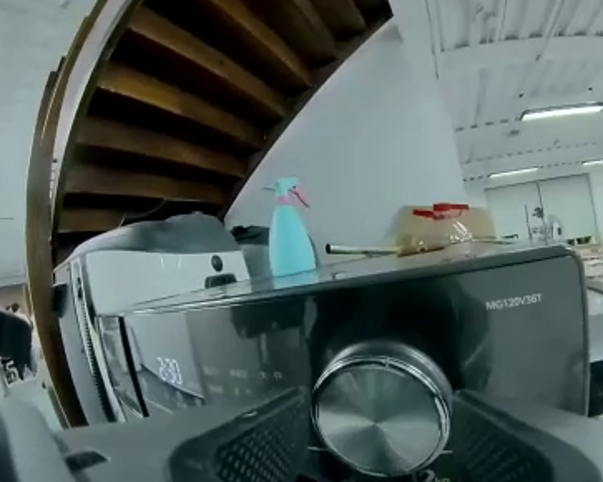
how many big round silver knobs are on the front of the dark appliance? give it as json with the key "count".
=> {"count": 1}
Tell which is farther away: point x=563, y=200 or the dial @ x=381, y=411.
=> Probably point x=563, y=200.
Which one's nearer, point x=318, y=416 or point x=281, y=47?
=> Point x=318, y=416 is closest.
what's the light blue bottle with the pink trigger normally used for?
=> spraying liquid
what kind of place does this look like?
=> it's an indoor space with white walls, a wooden staircase and strip lights on the ceiling.
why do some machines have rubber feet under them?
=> they help cut down vibration and stop the machine from sliding around.
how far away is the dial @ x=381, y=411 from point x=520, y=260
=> About 8.5 centimeters.
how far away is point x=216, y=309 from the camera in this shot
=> That's 15.4 centimeters.
